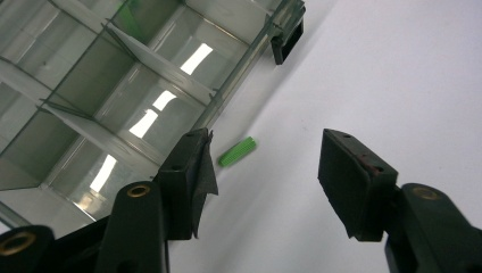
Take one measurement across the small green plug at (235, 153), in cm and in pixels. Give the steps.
Actual size ≈ 2.5 cm
Opposite edges: (220, 165), (253, 140)
Size in pixels = sqrt((253 - 220)^2 + (165 - 140)^2) = 41 px
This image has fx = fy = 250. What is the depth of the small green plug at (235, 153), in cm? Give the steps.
Distance from the camera = focal length * actual size / size in pixels = 250 * 2.5 / 41 = 15.2 cm
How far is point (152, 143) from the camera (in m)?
0.15
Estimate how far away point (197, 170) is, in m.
0.08
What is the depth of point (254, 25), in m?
0.14
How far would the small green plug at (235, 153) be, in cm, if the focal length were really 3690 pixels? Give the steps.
Distance from the camera = focal length * actual size / size in pixels = 3690 * 2.5 / 41 = 225.0 cm
